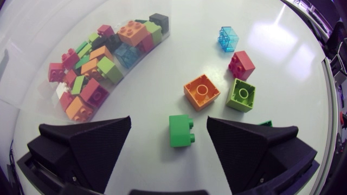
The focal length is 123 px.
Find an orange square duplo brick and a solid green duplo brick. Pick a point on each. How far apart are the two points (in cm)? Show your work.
Orange square duplo brick: at (201, 92), depth ≈ 14.7 cm
Solid green duplo brick: at (181, 130), depth ≈ 11.2 cm
Difference across the image ≈ 4.5 cm
Depth difference = 14.7 − 11.2 = 3.5 cm
Total distance = √(difference across the image² + depth difference²) = √(4.5² + 3.5²) = 5.7 cm
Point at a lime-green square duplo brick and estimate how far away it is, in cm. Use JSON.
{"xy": [240, 95], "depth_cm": 14.0}
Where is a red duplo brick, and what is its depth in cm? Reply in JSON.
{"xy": [242, 64], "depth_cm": 13.8}
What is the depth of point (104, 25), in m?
0.100
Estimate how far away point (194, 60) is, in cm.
18.4
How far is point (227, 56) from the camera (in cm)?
18.2
